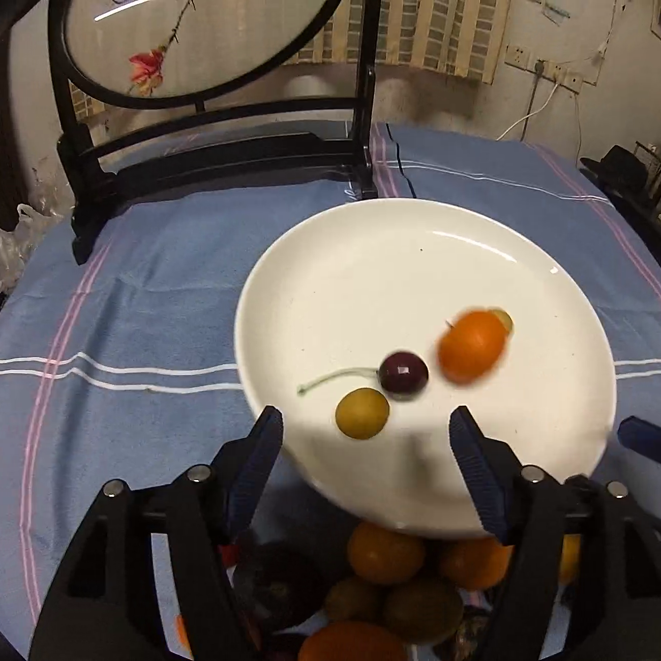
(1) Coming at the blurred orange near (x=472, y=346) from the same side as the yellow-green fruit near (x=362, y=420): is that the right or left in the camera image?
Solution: Left.
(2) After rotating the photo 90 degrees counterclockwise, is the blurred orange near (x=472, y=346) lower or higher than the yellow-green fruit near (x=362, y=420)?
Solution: Higher.
